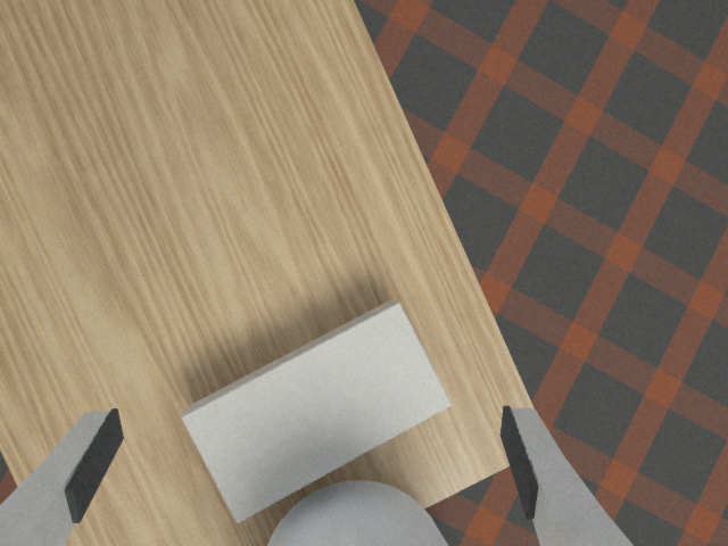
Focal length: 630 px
Operator: distance from fingertips to the block @ (315,410)?
1: 5.3 centimeters
2: 11.5 centimeters
Robot: 2
Operator: From the wrist camera, does the spot at pixel (469,544) show up left or right of the gripper?
1: right
2: left
Robot: 1
Operator: What horizontal-and-vertical displacement aligns the gripper with the spot at pixel (180,444)?
1: 6.4 centimeters to the left, 9.1 centimeters down
2: 6.4 centimeters to the right, 9.1 centimeters down
3: 6.4 centimeters to the right, 9.1 centimeters up
4: 6.4 centimeters to the left, 9.1 centimeters up
Robot: 1
